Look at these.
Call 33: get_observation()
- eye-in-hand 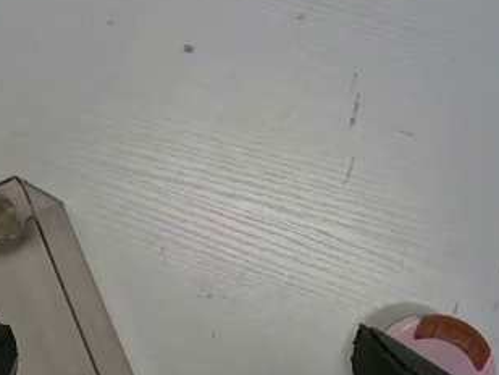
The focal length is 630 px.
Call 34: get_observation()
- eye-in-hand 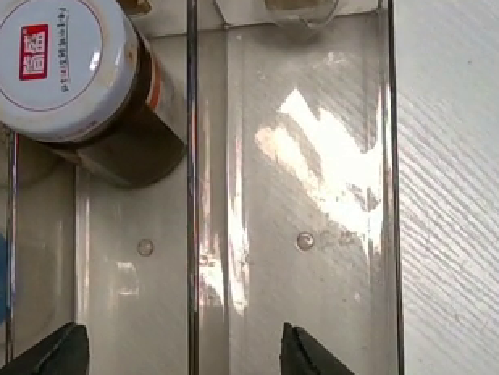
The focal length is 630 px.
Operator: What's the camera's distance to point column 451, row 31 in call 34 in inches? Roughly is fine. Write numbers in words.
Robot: twelve inches
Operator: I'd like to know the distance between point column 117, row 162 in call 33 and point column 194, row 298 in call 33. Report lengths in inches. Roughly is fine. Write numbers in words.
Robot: four inches
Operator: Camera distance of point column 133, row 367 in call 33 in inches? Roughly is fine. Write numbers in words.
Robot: fifteen inches
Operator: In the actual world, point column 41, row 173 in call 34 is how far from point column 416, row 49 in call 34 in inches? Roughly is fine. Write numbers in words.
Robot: seven inches
